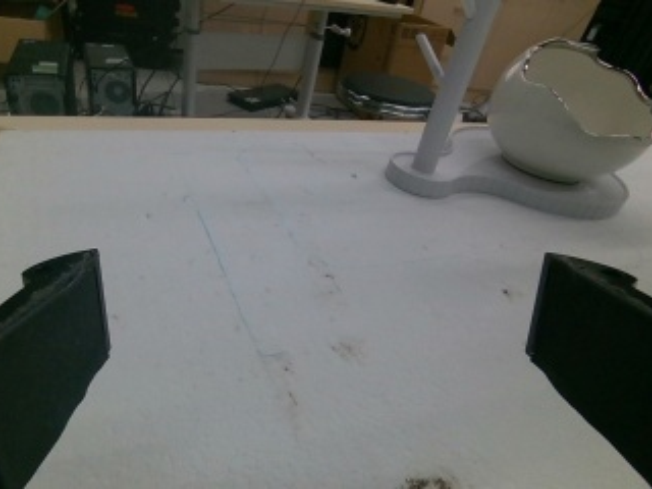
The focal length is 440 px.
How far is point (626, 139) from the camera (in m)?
0.349
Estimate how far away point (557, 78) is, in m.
0.418
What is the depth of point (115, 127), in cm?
40.9
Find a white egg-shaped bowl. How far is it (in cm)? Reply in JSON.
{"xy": [571, 117], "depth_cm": 35.1}
